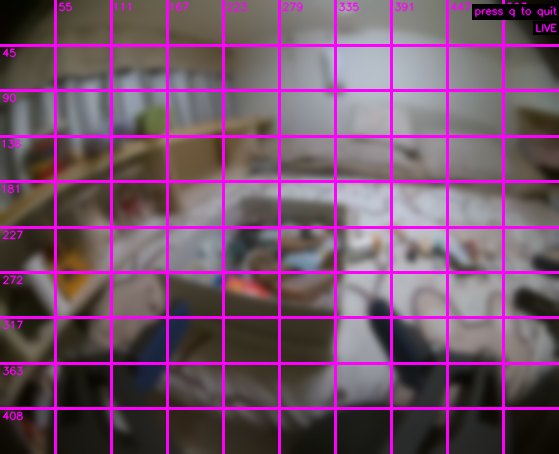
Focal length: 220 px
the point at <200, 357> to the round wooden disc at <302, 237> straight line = 10.5 inches
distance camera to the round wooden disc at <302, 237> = 15.1 inches
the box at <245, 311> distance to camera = 9.6 inches
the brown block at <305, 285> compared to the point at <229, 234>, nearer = the brown block at <305, 285>
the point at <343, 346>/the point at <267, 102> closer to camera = the point at <343, 346>
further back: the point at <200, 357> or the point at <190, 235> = the point at <190, 235>
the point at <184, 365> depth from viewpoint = 10.4 inches
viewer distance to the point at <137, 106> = 26.3 inches
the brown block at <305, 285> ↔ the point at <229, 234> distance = 10.4 inches
